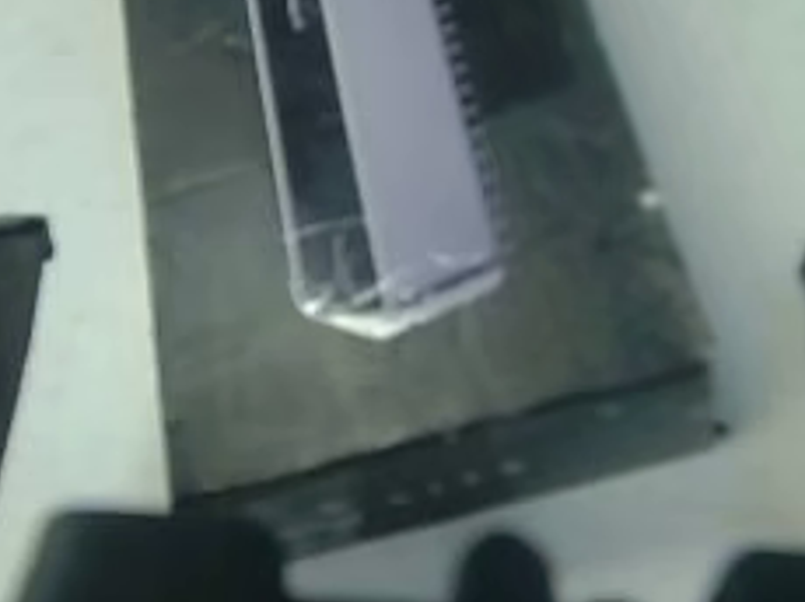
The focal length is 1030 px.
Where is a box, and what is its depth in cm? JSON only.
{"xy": [418, 274], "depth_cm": 10.2}
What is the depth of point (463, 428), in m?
0.095
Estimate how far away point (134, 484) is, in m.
0.125
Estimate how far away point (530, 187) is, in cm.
10.4
